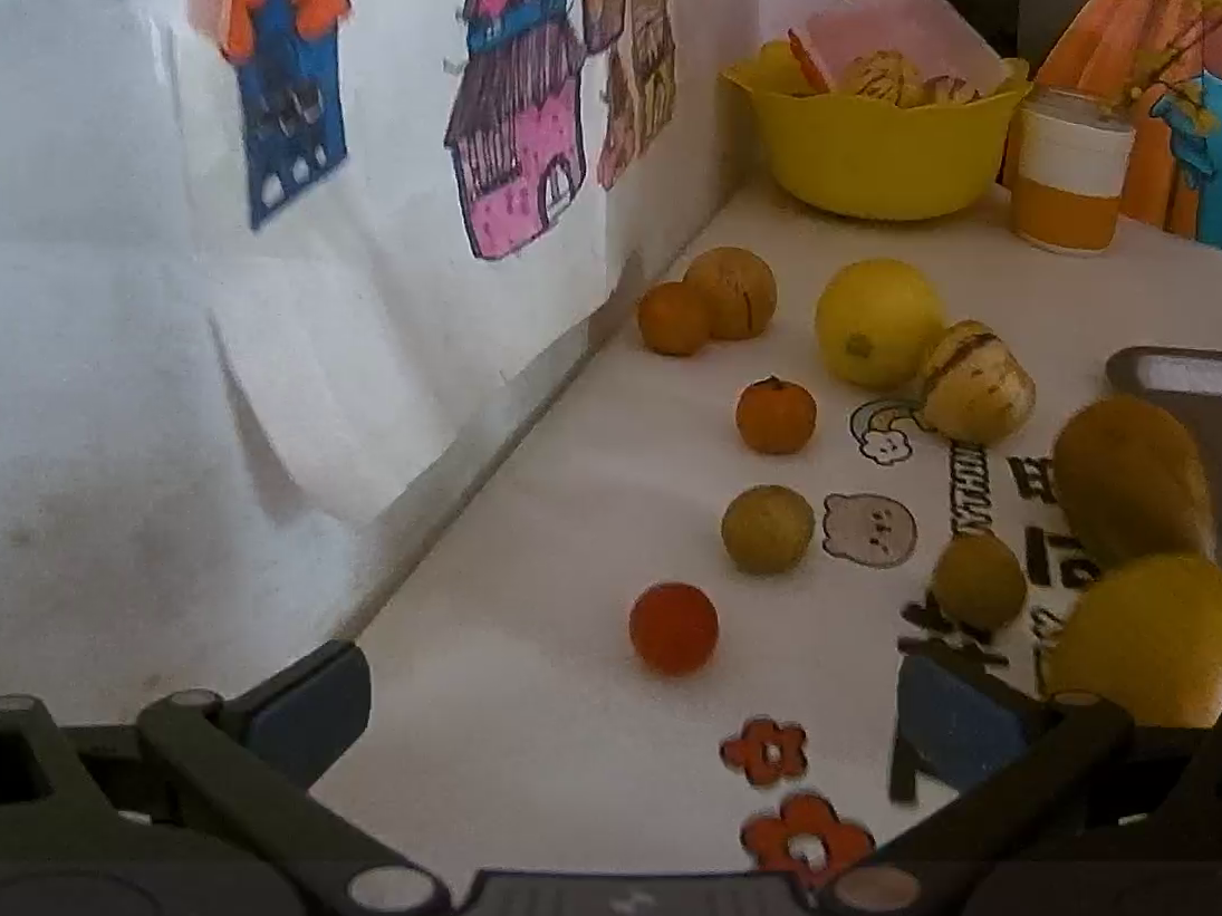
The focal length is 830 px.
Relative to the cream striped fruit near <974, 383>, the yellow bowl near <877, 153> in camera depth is farther.
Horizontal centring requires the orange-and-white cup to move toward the left.
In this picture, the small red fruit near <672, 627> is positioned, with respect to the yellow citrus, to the left.
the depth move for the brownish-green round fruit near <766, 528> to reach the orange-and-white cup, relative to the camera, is farther
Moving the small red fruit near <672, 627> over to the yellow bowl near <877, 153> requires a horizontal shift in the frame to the right.
